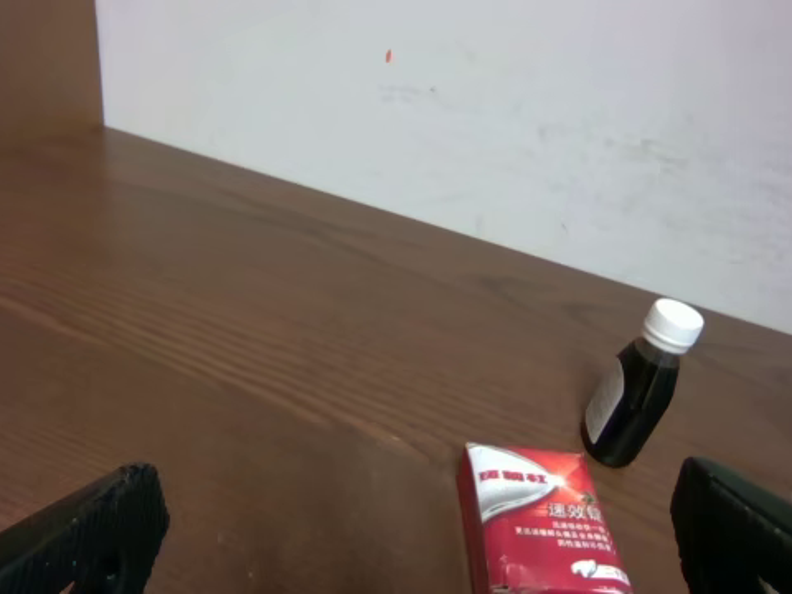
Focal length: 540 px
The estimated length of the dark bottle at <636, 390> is 11.7 cm.
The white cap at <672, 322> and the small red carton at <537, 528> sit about 14.3 cm from each other.
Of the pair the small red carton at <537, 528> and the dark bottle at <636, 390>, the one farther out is the dark bottle.
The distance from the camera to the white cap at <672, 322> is 30.8 cm.
